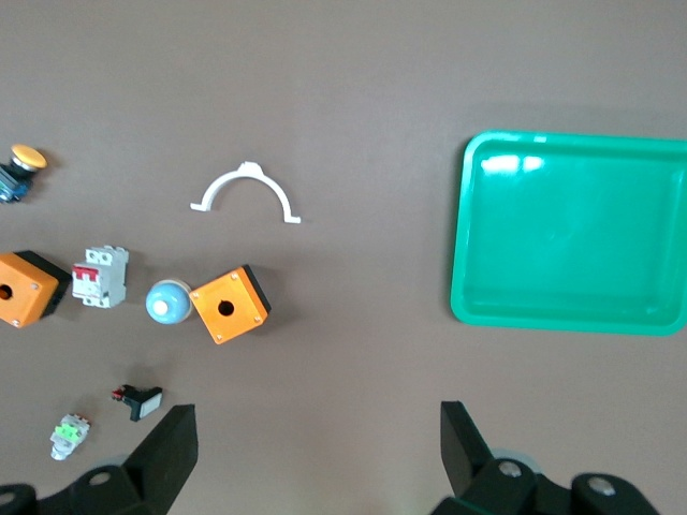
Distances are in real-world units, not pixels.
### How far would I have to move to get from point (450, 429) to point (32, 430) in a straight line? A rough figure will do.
About 30 in.

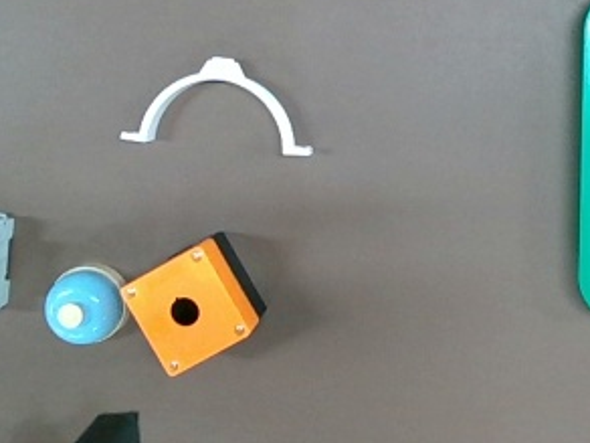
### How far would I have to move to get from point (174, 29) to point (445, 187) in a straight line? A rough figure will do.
About 10 in.

